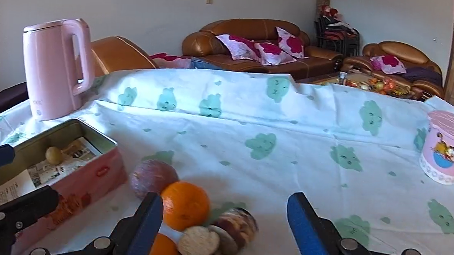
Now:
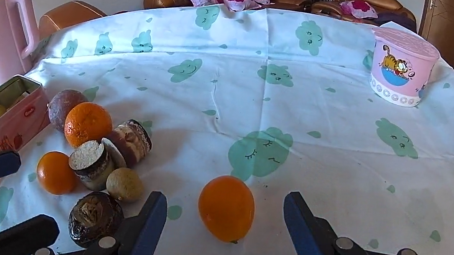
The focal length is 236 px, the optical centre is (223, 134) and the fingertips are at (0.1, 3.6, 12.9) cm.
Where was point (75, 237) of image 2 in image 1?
out of view
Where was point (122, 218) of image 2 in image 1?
out of view
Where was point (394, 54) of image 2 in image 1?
[446, 141]
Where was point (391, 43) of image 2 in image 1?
[444, 131]
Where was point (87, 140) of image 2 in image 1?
[193, 225]
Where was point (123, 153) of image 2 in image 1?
[237, 243]
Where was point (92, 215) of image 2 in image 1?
out of view
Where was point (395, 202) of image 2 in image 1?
out of view
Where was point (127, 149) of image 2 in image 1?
[241, 239]
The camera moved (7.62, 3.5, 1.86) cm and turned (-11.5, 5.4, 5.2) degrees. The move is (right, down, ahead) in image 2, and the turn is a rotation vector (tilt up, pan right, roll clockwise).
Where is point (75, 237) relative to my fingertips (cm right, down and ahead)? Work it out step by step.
In image 1: out of view, so can't triangulate
Estimated depth ≈ 12.1 cm
Right of the camera ≈ -9.7 cm
Down from the camera ≈ 6.7 cm
From the fingertips = (right, down, depth) - fingertips = (-9.7, 6.7, 12.1) - (0.1, 3.6, 12.9) = (-9.8, 3.1, -0.8) cm
Would closing now pinch that exact spot? no
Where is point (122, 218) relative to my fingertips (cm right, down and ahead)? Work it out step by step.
In image 1: out of view, so can't triangulate
Estimated depth ≈ 14.2 cm
Right of the camera ≈ -6.9 cm
Down from the camera ≈ 5.7 cm
From the fingertips = (right, down, depth) - fingertips = (-6.9, 5.7, 14.2) - (0.1, 3.6, 12.9) = (-7.0, 2.1, 1.3) cm
Would closing now pinch that exact spot? no
